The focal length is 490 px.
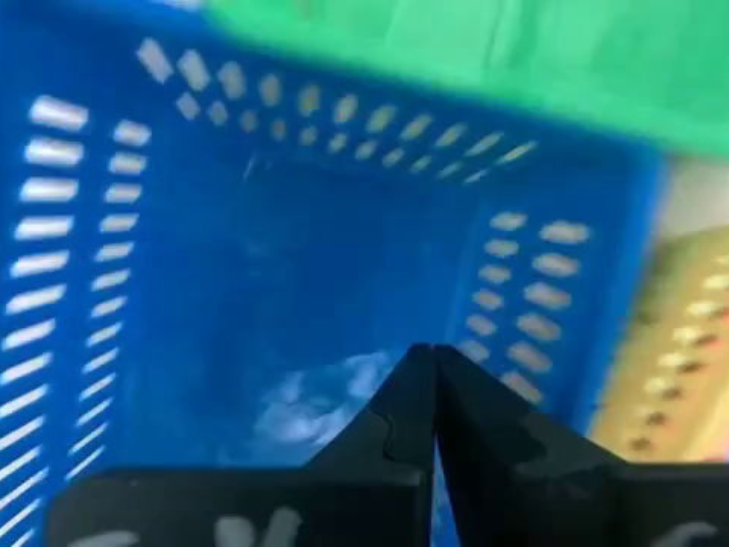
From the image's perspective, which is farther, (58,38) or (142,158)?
(142,158)

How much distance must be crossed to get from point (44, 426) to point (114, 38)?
0.08 meters

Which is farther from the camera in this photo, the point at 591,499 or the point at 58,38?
the point at 58,38

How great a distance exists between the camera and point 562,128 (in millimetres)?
82

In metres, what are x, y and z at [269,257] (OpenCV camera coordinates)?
(-0.026, -0.004, 0.136)

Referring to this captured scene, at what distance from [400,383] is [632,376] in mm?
92

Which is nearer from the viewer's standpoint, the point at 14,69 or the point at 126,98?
the point at 14,69

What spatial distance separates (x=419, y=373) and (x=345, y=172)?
66 mm

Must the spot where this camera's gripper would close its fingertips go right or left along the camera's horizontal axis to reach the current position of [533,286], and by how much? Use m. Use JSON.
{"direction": "right", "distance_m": 0.025}

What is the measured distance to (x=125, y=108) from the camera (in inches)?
4.16

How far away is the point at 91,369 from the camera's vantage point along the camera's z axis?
124 mm

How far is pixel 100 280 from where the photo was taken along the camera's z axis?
0.12m

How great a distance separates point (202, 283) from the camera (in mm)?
136

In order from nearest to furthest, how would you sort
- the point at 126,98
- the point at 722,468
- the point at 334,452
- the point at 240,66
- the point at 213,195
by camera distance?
the point at 722,468 < the point at 334,452 < the point at 240,66 < the point at 126,98 < the point at 213,195

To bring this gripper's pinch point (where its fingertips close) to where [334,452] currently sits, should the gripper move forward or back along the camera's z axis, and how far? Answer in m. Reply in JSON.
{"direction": "back", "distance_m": 0.047}

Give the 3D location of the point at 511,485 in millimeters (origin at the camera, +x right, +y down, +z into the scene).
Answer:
(17, 25, 57)

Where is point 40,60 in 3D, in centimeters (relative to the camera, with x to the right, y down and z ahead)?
(-5.3, -3.5, 8.2)

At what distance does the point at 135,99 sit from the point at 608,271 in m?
0.10

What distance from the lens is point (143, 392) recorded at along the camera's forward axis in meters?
0.14

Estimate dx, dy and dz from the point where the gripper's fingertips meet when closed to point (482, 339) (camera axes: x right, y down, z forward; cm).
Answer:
(1.8, -0.1, 2.8)

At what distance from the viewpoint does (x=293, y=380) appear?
0.15 meters

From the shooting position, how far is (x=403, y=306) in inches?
5.59

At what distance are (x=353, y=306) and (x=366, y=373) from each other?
0.02m

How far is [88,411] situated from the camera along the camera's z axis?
127mm

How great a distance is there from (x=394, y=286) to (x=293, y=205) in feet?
0.12

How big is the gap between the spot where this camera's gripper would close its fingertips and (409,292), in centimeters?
3.5

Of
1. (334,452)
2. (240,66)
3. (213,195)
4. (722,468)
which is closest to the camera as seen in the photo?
(722,468)
